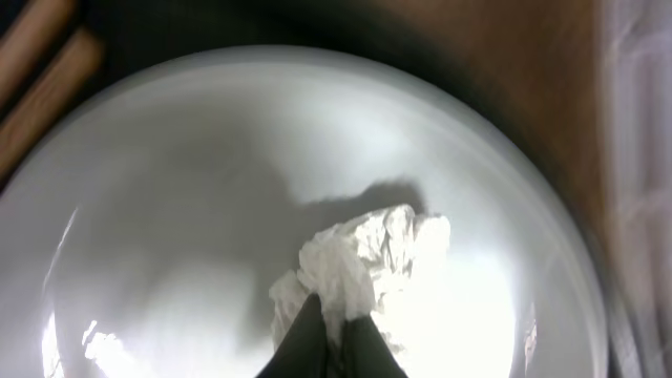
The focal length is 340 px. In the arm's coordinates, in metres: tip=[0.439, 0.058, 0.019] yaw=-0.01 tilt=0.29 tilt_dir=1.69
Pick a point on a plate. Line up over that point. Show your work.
Plate: at (250, 143)
Going straight down, the gripper lands at: (334, 284)
Gap right in the image ≈ -0.026 m
Gap up in the image ≈ 0.046 m
Image right, in the arm's axes = (cos(yaw), sin(yaw)) = (cos(-0.01), sin(-0.01)) = (1.000, -0.010)
Image up, in the arm's axes = (-sin(yaw), cos(yaw)) = (0.010, 1.000)
Move = gap right × image right + gap up × image up = -0.026 × (1.000, -0.010) + 0.046 × (0.010, 1.000) = (-0.026, 0.046) m
New position = tip + move = (0.439, 0.058) + (-0.026, 0.046) = (0.413, 0.104) m
Length of the move = √((-0.026)² + 0.046²) = 0.053 m
Lined up before the move (within 0.02 m)? 0.053 ≥ 0.02, so no
